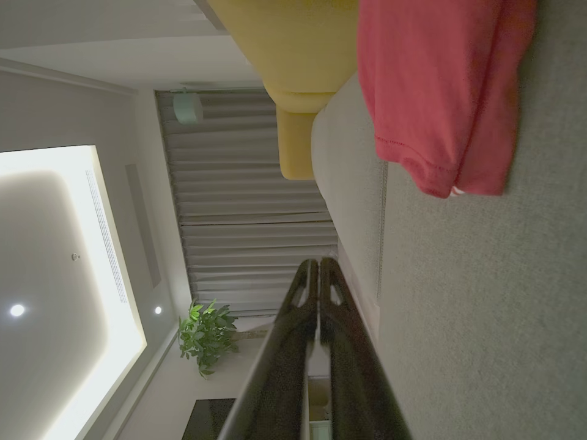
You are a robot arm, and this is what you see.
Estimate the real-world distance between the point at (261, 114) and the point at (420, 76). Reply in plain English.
Around 348.4 cm, point to point.
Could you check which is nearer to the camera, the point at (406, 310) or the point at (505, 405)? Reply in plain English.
Pretty sure it's the point at (505, 405).
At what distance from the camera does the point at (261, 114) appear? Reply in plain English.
It's roughly 345.6 cm from the lens.
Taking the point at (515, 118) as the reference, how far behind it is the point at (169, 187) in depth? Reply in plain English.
Depth difference is 348.7 cm.
